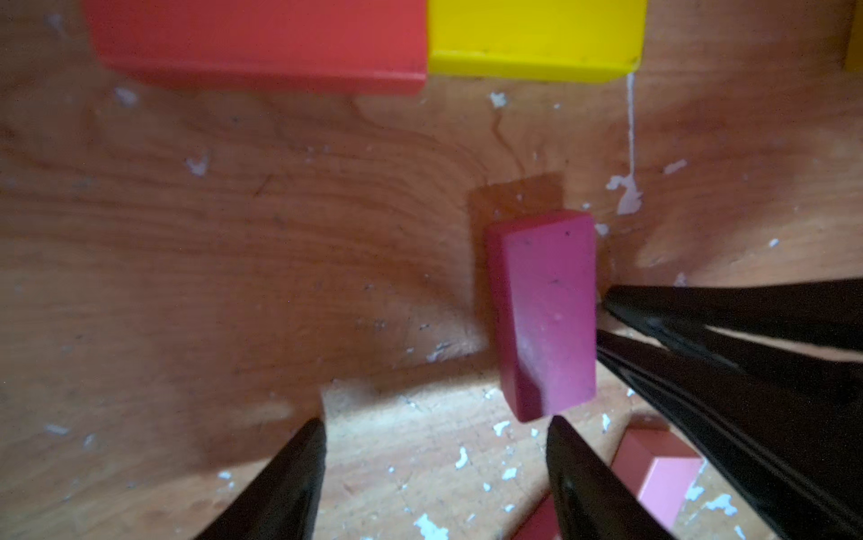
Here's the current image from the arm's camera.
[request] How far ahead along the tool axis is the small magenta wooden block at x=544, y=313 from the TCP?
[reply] 0.3 inches.
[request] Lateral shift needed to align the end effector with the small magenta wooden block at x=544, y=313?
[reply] Right: 1.2 inches.
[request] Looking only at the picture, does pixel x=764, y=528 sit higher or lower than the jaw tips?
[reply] Lower.
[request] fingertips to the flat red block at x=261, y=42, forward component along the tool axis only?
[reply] 0.3 inches.
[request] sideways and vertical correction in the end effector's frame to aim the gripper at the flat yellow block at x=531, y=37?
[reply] Right: 0.9 inches / up: 3.9 inches.
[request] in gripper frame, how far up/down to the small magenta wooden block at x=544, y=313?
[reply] Up: 1.4 inches.
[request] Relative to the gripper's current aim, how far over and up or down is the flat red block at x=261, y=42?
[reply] Left: 1.3 inches / up: 3.8 inches.
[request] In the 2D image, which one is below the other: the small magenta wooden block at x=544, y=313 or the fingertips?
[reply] The fingertips.
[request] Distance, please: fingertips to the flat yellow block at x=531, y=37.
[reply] 4.1 inches.
